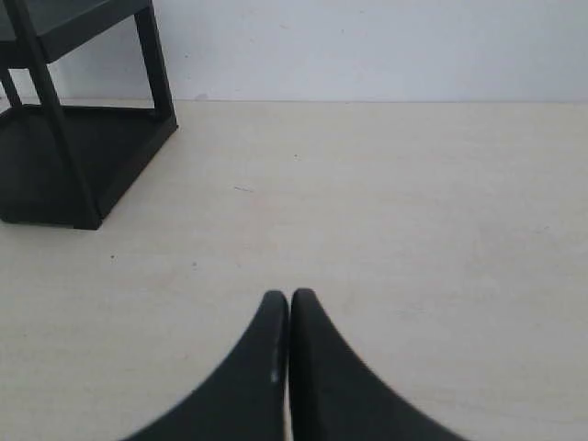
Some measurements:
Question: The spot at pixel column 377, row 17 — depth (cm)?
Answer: It's 60.1 cm away.

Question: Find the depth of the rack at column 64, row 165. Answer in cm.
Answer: Somewhere near 41.2 cm.

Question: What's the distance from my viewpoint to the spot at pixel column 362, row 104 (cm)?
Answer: Around 67.3 cm.

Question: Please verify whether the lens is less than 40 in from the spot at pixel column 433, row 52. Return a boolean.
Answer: True

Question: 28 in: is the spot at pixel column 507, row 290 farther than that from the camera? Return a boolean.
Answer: False

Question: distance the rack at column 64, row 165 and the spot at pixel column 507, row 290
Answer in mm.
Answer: It comes to 392 mm.

